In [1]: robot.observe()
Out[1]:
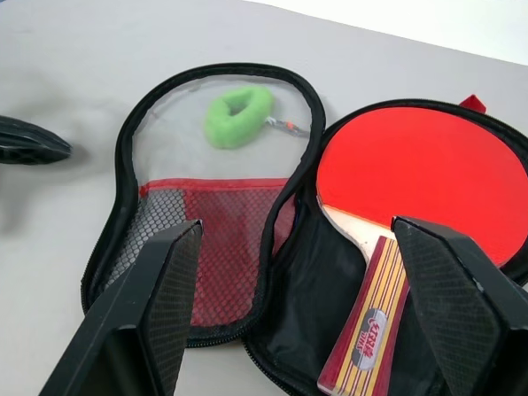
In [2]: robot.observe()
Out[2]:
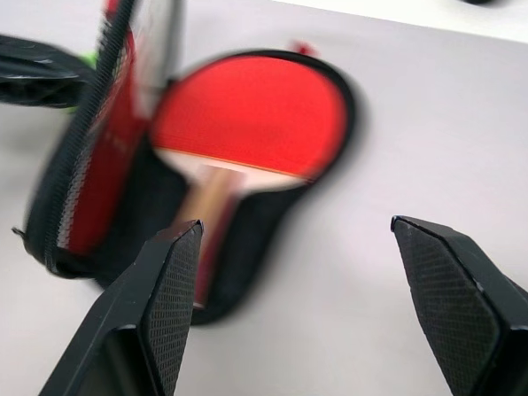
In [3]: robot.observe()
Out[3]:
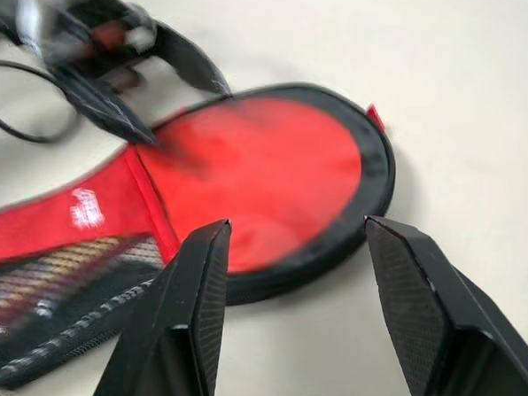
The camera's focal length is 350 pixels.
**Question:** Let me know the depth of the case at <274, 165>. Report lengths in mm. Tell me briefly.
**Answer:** The camera is 214mm from the case at <274, 165>.

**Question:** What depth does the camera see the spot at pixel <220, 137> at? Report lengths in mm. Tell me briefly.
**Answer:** That's 238mm.

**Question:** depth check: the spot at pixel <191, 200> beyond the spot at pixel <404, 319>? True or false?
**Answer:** True

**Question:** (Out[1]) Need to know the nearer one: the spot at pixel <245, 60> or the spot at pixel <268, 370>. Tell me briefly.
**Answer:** I'd say the spot at pixel <268, 370>.

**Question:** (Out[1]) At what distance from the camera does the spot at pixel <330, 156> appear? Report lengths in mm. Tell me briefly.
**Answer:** Depth: 262mm.

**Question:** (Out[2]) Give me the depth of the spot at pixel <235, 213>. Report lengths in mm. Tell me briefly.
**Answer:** Estimated at 229mm.

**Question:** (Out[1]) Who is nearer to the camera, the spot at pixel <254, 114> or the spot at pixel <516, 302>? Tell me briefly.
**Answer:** It's the spot at pixel <516, 302>.

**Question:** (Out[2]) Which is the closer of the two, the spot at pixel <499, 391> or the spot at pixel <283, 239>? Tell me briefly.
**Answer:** Going with the spot at pixel <499, 391>.

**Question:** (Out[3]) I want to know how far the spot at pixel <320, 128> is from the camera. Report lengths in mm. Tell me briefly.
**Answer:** Somewhere near 228mm.

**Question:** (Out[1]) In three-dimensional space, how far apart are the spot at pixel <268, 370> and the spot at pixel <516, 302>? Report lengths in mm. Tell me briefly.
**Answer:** 143mm or so.

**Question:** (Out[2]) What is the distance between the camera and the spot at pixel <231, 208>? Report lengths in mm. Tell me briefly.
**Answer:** The depth is 231mm.

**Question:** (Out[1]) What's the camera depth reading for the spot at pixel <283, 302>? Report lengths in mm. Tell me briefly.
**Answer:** Somewhere near 201mm.

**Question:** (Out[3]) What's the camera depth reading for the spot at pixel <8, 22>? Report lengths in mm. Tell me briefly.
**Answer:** I'd estimate 229mm.

